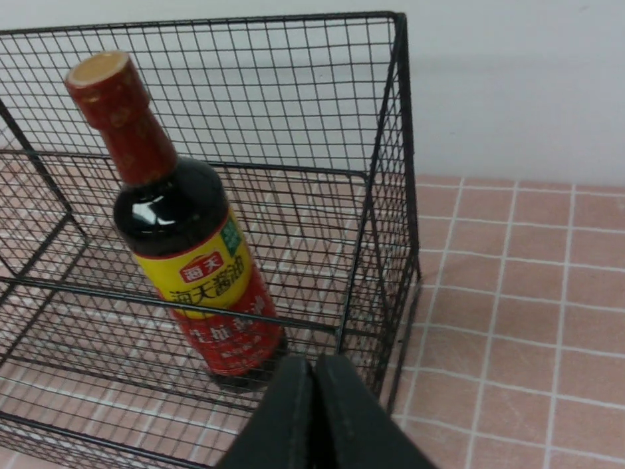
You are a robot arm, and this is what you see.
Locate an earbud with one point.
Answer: I can't find the earbud in this picture.
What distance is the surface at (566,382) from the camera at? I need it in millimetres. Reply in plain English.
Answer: It's about 420 millimeters away.
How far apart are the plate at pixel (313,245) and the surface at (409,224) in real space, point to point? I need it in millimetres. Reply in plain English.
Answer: The camera can't see the plate from here.
